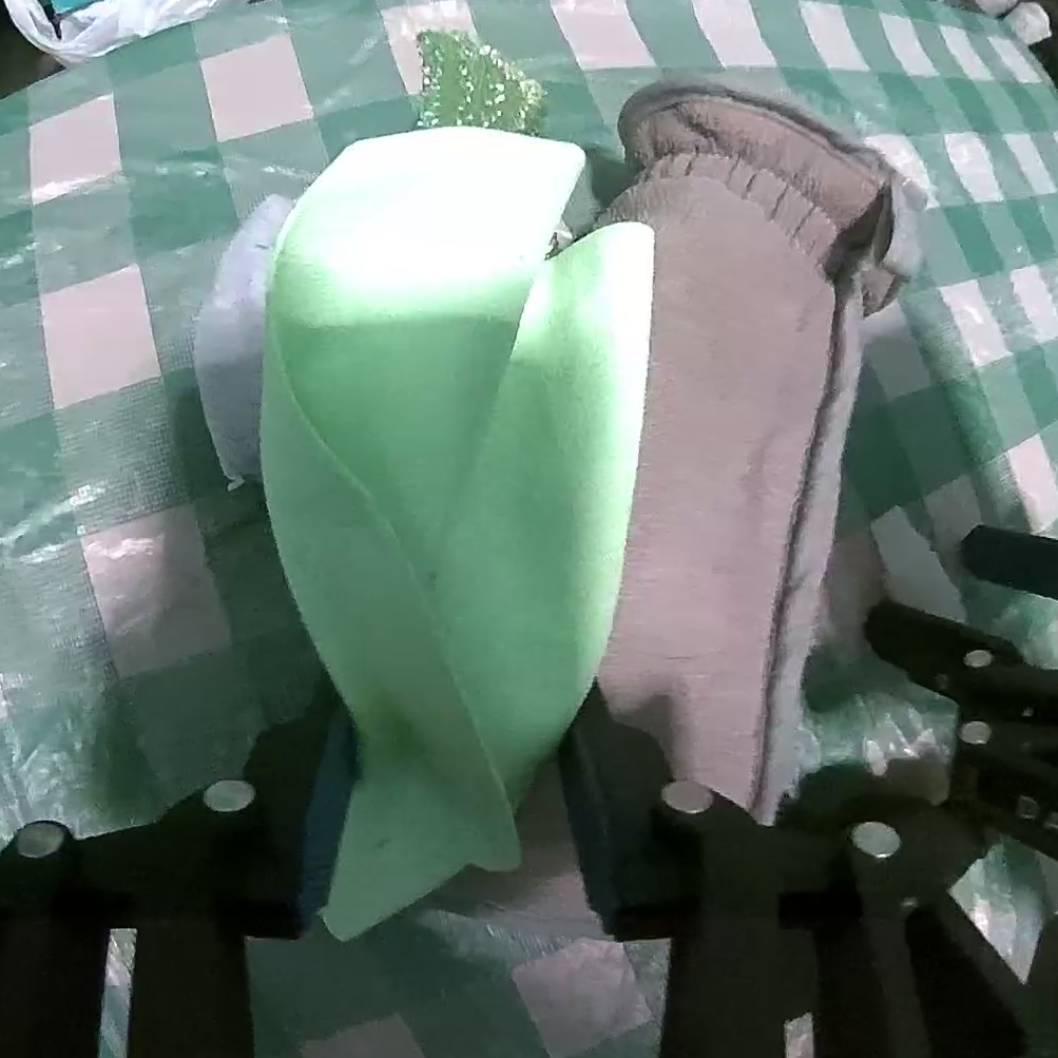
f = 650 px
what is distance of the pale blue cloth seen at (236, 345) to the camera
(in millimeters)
121 mm

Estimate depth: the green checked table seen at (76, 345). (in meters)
0.144 m

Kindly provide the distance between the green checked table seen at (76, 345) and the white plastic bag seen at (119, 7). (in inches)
9.9 in

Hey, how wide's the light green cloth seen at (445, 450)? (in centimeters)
5.4 cm

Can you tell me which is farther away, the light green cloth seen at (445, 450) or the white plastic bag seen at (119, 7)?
the white plastic bag

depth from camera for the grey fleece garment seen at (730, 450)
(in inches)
4.9 in

